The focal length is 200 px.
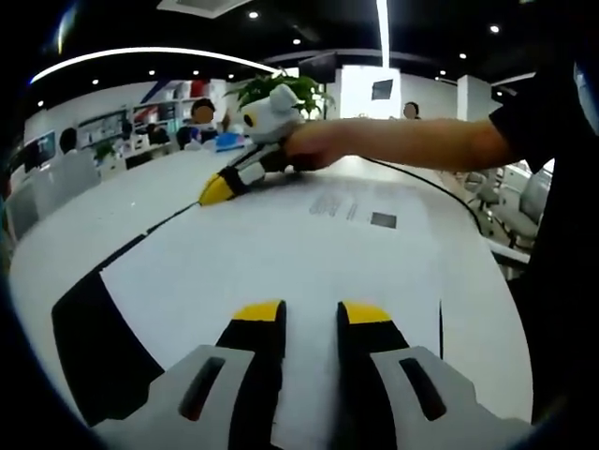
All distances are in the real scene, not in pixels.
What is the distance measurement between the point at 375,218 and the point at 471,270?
0.400ft

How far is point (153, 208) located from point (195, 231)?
0.480 ft

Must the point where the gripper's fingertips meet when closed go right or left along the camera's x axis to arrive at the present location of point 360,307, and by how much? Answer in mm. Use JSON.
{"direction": "right", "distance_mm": 32}

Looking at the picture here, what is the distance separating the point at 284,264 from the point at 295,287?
2.5 centimetres

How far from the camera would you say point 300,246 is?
172 millimetres

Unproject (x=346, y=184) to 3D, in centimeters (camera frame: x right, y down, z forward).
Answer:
(6.0, -5.6, 30.3)

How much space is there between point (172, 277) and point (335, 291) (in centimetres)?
13.1

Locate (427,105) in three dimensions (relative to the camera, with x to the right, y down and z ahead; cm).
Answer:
(313.1, -301.2, 389.0)

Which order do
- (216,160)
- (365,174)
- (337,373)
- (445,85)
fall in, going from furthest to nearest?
(445,85), (216,160), (365,174), (337,373)

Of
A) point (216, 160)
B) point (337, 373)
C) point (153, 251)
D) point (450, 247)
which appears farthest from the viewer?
point (216, 160)

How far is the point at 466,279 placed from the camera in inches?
5.26

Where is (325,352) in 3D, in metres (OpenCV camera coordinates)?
(0.009, 0.072, 0.091)

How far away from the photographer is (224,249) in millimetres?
165

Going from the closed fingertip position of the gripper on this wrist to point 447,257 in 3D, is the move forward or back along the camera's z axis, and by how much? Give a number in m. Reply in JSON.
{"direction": "forward", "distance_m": 0.040}

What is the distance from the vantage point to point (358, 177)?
0.34 metres

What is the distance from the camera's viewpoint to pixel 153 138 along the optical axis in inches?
89.82

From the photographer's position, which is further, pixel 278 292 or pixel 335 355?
pixel 278 292

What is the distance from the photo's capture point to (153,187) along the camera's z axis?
0.35m

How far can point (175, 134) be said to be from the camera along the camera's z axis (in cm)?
126.4

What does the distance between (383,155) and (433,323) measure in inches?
9.34

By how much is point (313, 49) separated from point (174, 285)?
5.56 m

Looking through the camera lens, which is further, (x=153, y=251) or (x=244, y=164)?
(x=244, y=164)

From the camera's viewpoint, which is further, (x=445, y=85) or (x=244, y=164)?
(x=445, y=85)

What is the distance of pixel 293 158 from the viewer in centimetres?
28.6

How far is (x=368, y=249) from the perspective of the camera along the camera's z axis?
167 mm

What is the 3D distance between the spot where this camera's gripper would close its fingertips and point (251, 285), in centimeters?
4.0

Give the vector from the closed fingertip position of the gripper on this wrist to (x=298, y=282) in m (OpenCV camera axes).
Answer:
(-0.005, -0.006, 0.013)
